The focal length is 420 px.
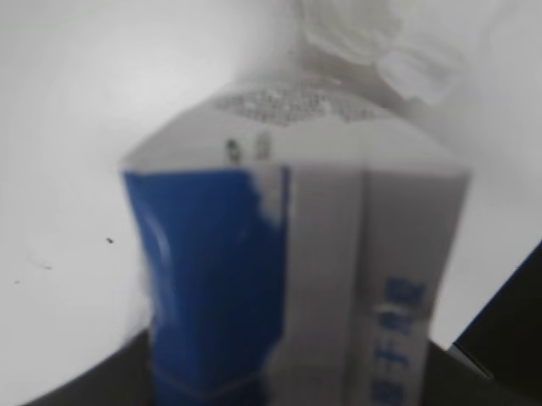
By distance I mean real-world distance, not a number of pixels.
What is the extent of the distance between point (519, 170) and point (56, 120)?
0.547 ft

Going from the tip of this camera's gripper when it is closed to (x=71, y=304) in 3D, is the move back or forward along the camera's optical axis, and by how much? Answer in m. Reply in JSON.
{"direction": "forward", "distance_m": 0.043}

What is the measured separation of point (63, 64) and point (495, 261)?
0.583ft

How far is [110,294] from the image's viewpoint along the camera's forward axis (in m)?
0.164

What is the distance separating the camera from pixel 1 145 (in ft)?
0.451

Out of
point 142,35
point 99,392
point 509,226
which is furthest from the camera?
point 509,226

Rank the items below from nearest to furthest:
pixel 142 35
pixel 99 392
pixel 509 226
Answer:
pixel 99 392, pixel 142 35, pixel 509 226

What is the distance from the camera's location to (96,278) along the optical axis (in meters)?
0.161

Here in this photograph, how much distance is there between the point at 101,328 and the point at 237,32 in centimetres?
12.6

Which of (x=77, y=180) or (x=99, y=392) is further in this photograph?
(x=77, y=180)

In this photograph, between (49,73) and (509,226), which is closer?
(49,73)

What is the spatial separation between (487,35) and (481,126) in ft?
0.102

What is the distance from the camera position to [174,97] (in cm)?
13.8

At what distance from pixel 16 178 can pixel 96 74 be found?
4.6cm

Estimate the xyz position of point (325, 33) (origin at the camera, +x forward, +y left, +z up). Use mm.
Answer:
(133, -17, 50)

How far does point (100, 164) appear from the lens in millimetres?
145

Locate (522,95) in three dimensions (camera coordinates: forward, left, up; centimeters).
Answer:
(14.9, -8.9, 3.3)

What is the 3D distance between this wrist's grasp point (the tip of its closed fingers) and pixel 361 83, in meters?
0.076

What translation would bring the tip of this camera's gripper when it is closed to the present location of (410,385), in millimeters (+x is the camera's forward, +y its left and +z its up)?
(-54, -20, 1)

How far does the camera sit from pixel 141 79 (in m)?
0.135

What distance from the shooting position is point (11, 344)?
16.8 centimetres

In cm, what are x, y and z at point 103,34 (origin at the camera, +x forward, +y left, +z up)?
(12.9, 5.1, 4.8)

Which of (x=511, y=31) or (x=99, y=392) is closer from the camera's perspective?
(x=99, y=392)

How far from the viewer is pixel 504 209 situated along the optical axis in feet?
0.542

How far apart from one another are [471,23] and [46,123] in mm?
144

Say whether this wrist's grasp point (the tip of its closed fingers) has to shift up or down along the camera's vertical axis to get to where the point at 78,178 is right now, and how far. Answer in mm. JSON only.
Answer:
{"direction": "up", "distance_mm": 36}

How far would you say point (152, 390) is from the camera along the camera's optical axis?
0.213 ft
